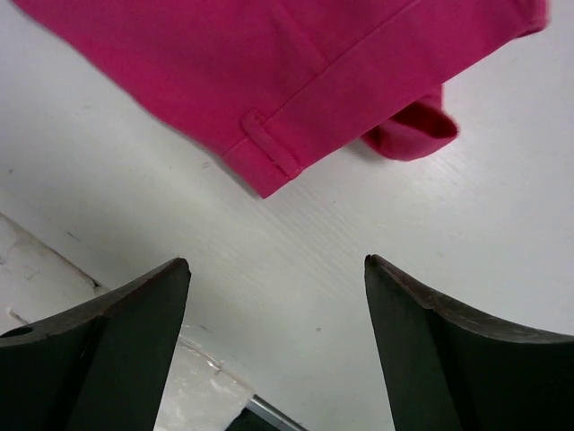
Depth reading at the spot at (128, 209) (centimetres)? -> Approximately 24.2 centimeters
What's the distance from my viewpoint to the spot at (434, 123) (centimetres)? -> Approximately 20.2 centimeters
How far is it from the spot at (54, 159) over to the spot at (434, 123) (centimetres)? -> Approximately 24.1 centimeters
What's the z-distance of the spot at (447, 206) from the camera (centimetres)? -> Approximately 25.6 centimeters
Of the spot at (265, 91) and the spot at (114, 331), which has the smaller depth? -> The spot at (114, 331)
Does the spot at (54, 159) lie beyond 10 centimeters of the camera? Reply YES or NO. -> YES
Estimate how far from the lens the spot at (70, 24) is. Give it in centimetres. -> Approximately 21.0 centimeters
